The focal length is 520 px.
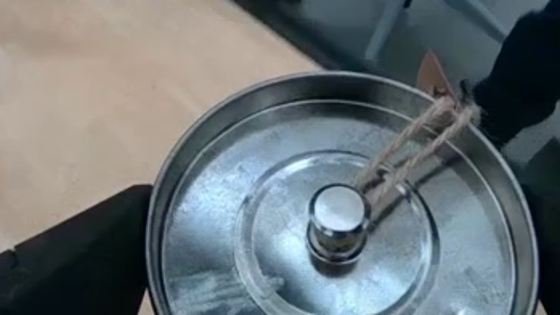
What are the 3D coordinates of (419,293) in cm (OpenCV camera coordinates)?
(2.6, 2.5, 9.9)

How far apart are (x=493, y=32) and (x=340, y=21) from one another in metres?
0.406

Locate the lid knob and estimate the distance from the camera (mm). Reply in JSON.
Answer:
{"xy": [337, 219], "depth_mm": 98}

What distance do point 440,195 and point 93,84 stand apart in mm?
190

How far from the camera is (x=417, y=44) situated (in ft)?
4.515

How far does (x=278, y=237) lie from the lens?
105mm

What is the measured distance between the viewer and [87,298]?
0.263 ft

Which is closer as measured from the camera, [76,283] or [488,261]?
[76,283]

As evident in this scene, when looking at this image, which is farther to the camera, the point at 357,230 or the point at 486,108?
the point at 486,108

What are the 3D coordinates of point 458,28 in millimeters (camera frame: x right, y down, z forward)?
(496, -359, 1408)

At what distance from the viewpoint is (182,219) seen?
0.107 metres

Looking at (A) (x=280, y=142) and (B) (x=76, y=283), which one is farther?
(A) (x=280, y=142)

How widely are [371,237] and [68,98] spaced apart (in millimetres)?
186

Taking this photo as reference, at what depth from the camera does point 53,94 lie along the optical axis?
244mm

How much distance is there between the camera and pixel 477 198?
0.354ft

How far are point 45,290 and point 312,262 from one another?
0.161 ft

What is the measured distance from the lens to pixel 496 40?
134.3 centimetres

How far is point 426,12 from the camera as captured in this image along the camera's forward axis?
1.437 meters
